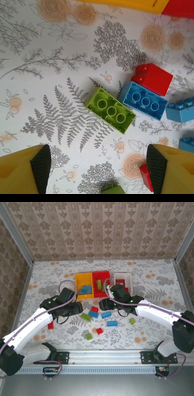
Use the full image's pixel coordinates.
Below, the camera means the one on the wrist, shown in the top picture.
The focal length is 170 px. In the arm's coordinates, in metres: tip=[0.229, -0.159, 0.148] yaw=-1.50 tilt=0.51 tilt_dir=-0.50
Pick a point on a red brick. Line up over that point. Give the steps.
Red brick: pixel (154, 78)
Spot straight below the gripper: (68, 114)
Offset right in the image ≈ 0.107 m
Offset up in the image ≈ 0.046 m
Image right, in the arm's axes = (cos(yaw), sin(yaw)) = (cos(-1.50), sin(-1.50)) = (0.071, -0.997)
Image up, in the arm's axes = (-sin(yaw), cos(yaw)) = (0.997, 0.071)
Move = offset right · image right + offset up · image up = 0.107 · (0.071, -0.997) + 0.046 · (0.997, 0.071) = (0.053, -0.103) m
Goal = tip + move = (0.229, -0.159) + (0.053, -0.103) = (0.282, -0.262) m
Length of the move = √(0.053² + (-0.103)²) = 0.116 m
Lined up before moving (within 0.02 m)? 0.116 ≥ 0.02, so no
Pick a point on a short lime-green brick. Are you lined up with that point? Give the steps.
Short lime-green brick: pixel (110, 110)
Spot straight below the gripper: (68, 114)
Offset right in the image ≈ 0.054 m
Offset up in the image ≈ 0.005 m
Image right, in the arm's axes = (cos(yaw), sin(yaw)) = (cos(-1.50), sin(-1.50)) = (0.071, -0.997)
Image up, in the arm's axes = (-sin(yaw), cos(yaw)) = (0.997, 0.071)
Move = offset right · image right + offset up · image up = 0.054 · (0.071, -0.997) + 0.005 · (0.997, 0.071) = (0.009, -0.053) m
Goal = tip + move = (0.229, -0.159) + (0.009, -0.053) = (0.238, -0.212) m
Length of the move = √(0.009² + (-0.053)²) = 0.054 m
Lined up (within 0.02 m)? 0.054 ≥ 0.02, so no
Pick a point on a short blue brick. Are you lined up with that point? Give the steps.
Short blue brick: pixel (144, 100)
Spot straight below the gripper: (68, 114)
Offset right in the image ≈ 0.103 m
Offset up in the image ≈ 0.016 m
Image right, in the arm's axes = (cos(yaw), sin(yaw)) = (cos(-1.50), sin(-1.50)) = (0.071, -0.997)
Image up, in the arm's axes = (-sin(yaw), cos(yaw)) = (0.997, 0.071)
Move = offset right · image right + offset up · image up = 0.103 · (0.071, -0.997) + 0.016 · (0.997, 0.071) = (0.023, -0.102) m
Goal = tip + move = (0.229, -0.159) + (0.023, -0.102) = (0.252, -0.261) m
Length of the move = √(0.023² + (-0.102)²) = 0.105 m
Lined up (within 0.02 m)? 0.105 ≥ 0.02, so no
